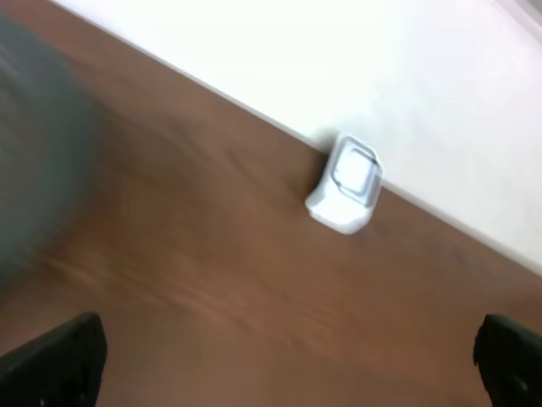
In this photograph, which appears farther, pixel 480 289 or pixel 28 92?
pixel 480 289

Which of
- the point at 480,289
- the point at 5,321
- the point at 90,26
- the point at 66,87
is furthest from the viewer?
the point at 480,289

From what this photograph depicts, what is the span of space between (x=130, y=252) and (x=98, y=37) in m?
0.324

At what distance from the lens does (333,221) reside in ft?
1.896

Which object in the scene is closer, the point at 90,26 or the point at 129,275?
the point at 129,275

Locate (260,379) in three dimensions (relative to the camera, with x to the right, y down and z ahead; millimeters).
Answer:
(-13, 219, 457)

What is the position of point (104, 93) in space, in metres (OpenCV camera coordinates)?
(-0.226, -0.150, 0.513)

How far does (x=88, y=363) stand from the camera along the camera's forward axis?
0.089 m

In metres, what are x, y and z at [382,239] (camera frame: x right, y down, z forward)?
(0.204, 0.065, 0.660)

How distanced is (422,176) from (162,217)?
46.9 centimetres

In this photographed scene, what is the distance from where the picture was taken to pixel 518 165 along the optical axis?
1.980 feet

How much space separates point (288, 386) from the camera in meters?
0.470

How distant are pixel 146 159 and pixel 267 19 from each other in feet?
0.795

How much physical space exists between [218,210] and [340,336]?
0.257 metres

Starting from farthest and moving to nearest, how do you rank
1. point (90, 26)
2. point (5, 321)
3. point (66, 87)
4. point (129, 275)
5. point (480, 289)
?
point (480, 289) > point (90, 26) > point (66, 87) > point (129, 275) > point (5, 321)

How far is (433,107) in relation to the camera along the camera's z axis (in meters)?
0.534

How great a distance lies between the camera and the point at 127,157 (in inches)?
19.30

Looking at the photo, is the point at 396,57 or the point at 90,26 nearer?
the point at 396,57

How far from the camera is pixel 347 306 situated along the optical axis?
56.3 cm

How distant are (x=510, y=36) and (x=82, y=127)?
54.6cm

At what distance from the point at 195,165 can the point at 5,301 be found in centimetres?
27.0

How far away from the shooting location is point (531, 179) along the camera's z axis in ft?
2.053

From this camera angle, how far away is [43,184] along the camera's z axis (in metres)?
0.429
